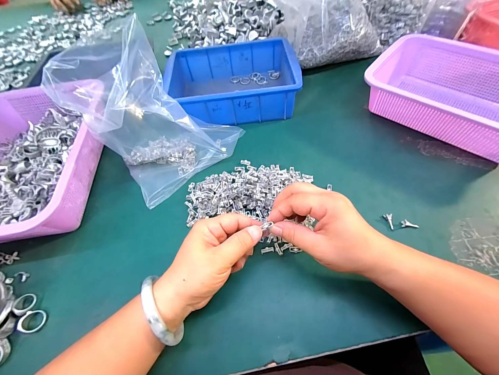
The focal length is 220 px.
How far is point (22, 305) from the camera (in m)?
0.269
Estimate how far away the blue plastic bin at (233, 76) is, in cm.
44.6
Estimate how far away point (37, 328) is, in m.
0.265
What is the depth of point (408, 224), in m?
0.293
